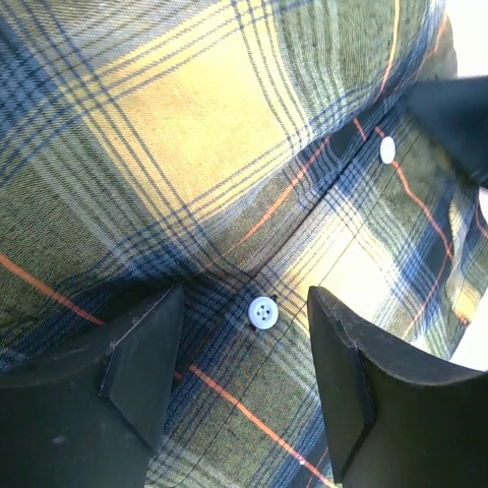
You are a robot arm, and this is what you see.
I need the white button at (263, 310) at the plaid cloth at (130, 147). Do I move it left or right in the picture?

left

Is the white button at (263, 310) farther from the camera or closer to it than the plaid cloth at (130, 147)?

farther

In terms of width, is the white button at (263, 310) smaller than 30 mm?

Yes.

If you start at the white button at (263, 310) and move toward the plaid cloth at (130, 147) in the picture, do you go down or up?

up

